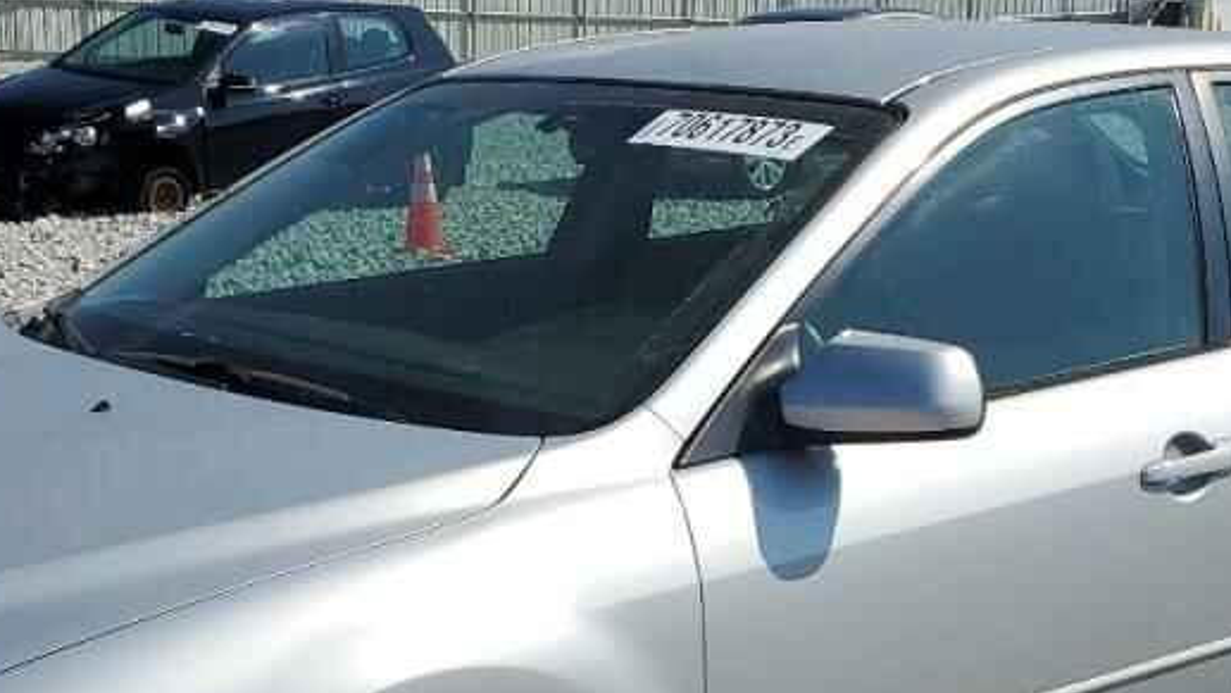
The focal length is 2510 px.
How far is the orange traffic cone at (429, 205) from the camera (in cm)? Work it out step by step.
Edges: (419, 154), (433, 259)
Actual size ~ 17.9 cm
Apparent size = sqrt((433 - 419)**2 + (259 - 154)**2) = 106 px
Distance from the camera = focal length * actual size / apparent size = 2510 * 17.9 / 106 = 423.9 cm
